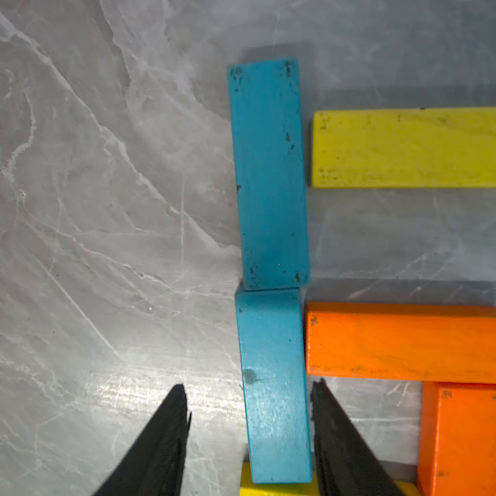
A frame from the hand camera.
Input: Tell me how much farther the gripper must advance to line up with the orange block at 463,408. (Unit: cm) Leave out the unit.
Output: 2.0
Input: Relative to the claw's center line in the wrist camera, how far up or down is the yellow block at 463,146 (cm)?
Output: 6.9 up
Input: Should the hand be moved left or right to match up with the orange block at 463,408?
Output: right
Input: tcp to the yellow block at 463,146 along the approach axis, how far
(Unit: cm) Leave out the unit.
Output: 5.5
